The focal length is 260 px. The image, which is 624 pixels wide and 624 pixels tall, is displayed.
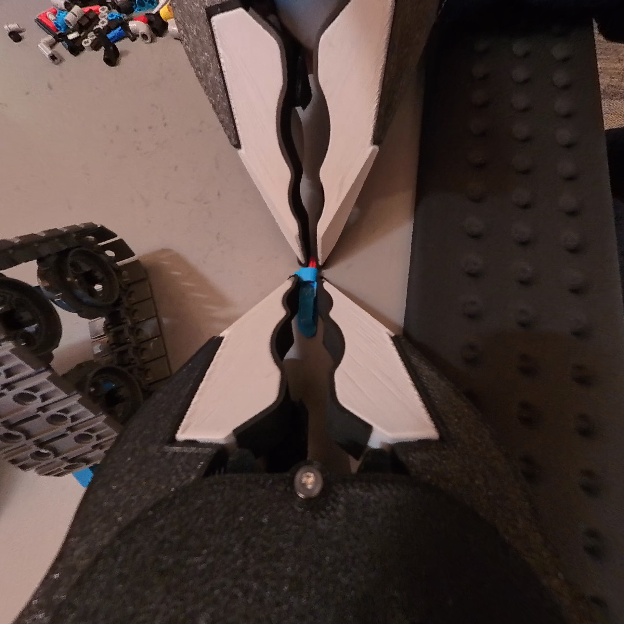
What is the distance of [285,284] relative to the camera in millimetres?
128

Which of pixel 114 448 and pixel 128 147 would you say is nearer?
pixel 114 448

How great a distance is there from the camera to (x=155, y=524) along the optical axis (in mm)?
46

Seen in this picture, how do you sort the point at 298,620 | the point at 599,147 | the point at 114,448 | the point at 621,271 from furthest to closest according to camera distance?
the point at 621,271 > the point at 599,147 > the point at 114,448 > the point at 298,620

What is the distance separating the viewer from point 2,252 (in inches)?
3.32

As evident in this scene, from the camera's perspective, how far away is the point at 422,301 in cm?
13.4

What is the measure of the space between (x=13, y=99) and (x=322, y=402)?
323 mm

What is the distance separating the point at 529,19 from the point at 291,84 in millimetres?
188

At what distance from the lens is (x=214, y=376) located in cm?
7.9

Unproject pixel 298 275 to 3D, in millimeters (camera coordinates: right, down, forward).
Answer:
(-8, -20, 144)

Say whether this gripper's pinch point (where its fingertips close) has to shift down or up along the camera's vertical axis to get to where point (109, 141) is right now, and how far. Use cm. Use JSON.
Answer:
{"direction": "up", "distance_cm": 10.7}

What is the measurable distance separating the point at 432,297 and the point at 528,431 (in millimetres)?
69

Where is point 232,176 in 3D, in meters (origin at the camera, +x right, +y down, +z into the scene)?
(-0.053, -0.091, 0.176)

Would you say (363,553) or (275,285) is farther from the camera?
(275,285)

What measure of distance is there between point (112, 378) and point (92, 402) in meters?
0.036

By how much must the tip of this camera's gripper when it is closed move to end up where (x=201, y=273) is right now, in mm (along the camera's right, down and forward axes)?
(-67, -9, 7)

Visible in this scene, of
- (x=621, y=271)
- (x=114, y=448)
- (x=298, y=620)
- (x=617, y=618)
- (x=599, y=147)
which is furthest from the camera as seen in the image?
(x=621, y=271)

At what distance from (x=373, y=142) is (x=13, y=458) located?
0.180 metres

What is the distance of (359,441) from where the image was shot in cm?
7.0

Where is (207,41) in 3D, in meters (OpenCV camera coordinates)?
(-0.038, -0.100, 0.097)

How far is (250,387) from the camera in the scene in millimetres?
76

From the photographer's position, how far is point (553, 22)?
16.8 cm

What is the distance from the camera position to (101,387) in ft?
0.386

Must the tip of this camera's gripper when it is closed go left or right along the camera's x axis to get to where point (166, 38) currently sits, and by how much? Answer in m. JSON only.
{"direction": "left", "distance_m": 0.117}

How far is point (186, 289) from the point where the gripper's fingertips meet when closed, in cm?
7.6

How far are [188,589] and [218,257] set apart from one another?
14.9cm
